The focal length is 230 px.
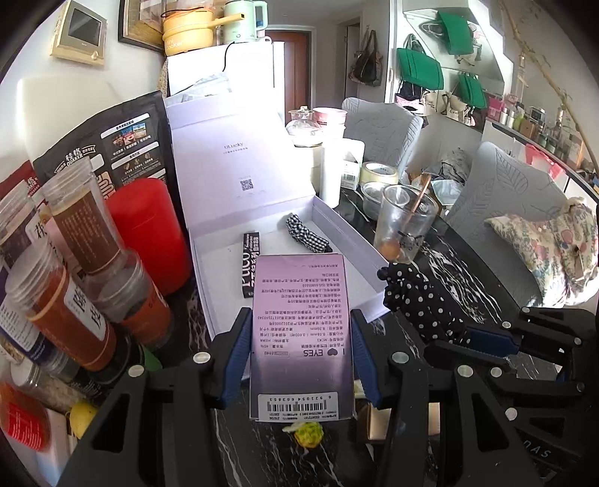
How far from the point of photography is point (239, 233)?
0.363 m

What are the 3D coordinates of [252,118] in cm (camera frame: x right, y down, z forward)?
(-9.2, -26.9, 39.5)

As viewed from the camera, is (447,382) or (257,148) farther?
(257,148)

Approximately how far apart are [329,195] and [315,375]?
39.2 cm

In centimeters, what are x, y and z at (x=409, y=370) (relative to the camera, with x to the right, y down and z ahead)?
(3.9, 4.1, 6.7)

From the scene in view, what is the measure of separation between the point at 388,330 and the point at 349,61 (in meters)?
3.098

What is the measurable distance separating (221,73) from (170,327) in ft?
1.856

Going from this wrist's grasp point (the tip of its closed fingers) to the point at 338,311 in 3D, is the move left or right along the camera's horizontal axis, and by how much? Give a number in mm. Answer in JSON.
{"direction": "right", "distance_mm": 20}

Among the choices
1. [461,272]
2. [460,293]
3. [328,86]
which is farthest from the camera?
[328,86]

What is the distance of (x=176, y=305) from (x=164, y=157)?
9.25 inches

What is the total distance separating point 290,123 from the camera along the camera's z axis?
0.416m

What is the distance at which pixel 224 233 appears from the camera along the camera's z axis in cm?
35.1

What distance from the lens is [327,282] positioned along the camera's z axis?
0.119 meters

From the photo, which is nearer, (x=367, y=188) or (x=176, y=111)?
(x=176, y=111)

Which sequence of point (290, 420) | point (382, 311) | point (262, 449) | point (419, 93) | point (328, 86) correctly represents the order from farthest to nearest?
point (328, 86)
point (419, 93)
point (382, 311)
point (262, 449)
point (290, 420)

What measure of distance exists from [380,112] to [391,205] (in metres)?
0.637

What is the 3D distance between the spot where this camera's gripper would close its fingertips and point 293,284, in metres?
0.023

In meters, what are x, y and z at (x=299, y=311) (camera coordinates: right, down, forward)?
(0.001, 0.029, 0.111)

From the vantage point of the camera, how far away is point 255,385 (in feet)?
0.308

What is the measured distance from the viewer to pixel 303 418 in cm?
8.8

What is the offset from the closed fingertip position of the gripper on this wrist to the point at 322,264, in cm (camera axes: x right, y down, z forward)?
(1.3, -2.9, -0.7)

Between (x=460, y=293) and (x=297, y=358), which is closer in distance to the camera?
(x=297, y=358)

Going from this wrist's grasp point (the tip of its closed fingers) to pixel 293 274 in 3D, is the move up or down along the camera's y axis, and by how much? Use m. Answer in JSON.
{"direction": "up", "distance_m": 0.024}

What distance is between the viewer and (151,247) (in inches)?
9.28

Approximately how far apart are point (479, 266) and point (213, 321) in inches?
18.16

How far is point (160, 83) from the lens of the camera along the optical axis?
1.264ft

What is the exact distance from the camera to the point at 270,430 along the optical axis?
0.177 m
